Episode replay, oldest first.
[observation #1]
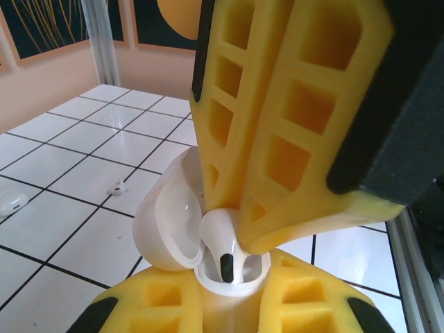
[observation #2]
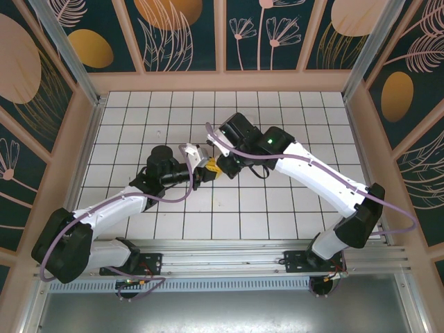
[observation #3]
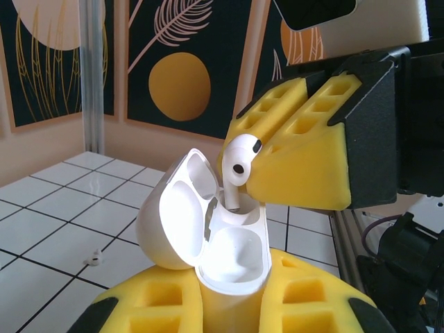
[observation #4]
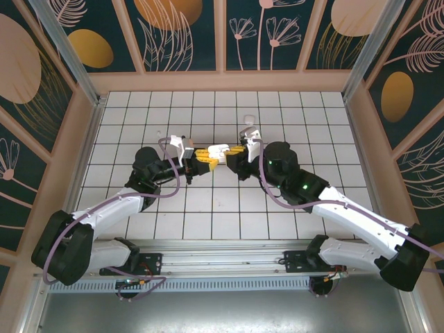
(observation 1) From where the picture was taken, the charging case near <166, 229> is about seven centimetres away.
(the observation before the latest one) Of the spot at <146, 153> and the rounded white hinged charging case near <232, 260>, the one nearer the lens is the rounded white hinged charging case near <232, 260>.
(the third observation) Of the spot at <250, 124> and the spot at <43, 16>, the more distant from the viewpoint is the spot at <43, 16>.
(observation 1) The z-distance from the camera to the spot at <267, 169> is six centimetres.
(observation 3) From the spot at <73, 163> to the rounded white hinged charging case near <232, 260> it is seventy-five centimetres.
